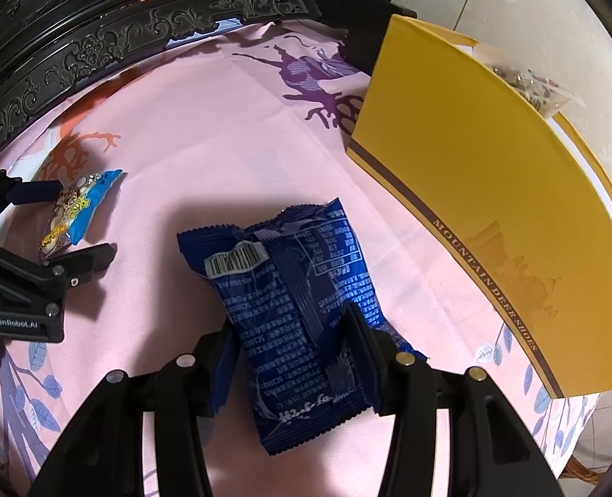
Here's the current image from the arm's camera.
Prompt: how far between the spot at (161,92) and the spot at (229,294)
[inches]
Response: Straight line: 10.1 inches.

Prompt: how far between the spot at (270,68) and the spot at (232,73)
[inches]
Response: Straight line: 1.8 inches.

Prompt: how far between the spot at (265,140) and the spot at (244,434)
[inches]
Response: Straight line: 7.8 inches.

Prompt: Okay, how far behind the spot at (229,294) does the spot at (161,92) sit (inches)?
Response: 4.5 inches farther.

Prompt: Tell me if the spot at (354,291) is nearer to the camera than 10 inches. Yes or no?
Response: yes

